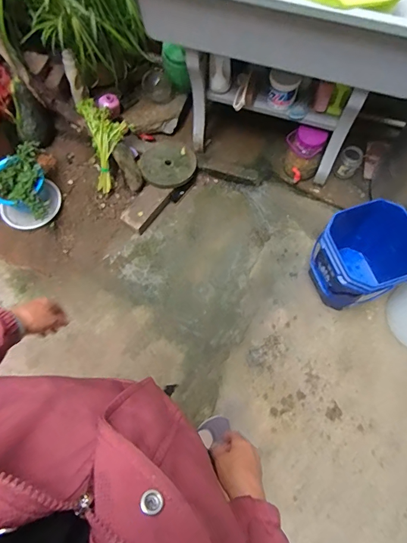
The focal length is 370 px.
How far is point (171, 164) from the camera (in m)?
1.558
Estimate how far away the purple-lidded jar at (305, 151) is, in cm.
150.1
